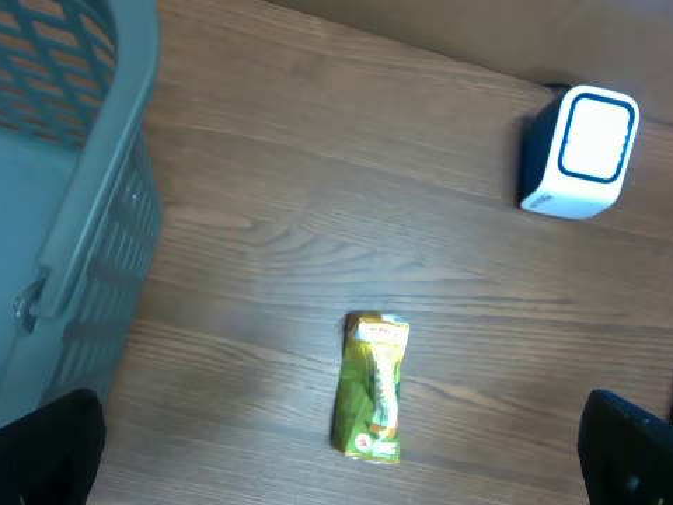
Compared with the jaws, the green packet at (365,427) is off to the right.
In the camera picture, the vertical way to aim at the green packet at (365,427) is down.
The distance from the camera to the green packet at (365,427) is forty-two centimetres.
